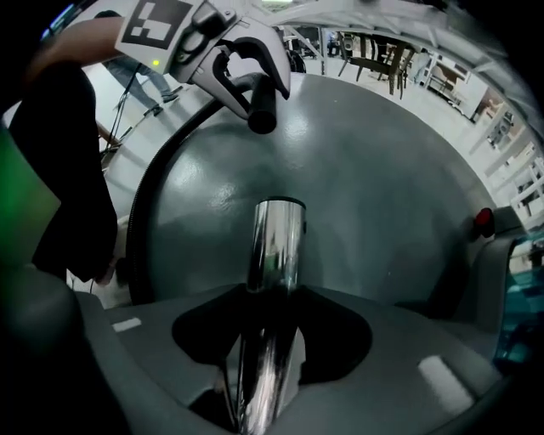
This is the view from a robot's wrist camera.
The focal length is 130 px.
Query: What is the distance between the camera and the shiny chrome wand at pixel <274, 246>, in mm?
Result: 86 mm.
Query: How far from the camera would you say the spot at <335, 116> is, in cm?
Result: 20.7 cm.
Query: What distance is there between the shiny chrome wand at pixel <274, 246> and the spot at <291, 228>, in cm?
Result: 1.8 cm.
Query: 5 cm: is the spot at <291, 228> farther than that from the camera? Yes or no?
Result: Yes.
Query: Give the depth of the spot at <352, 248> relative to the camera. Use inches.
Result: 4.8 in.
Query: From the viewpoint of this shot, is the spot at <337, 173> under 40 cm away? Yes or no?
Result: Yes.
